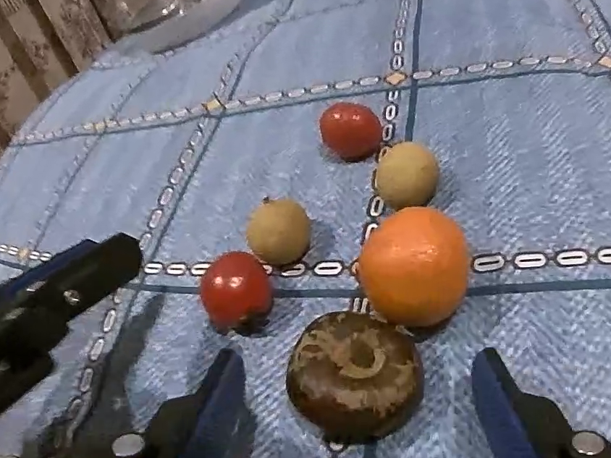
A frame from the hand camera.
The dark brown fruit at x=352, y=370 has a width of 4 centimeters.
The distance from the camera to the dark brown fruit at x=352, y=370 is 13 centimeters.
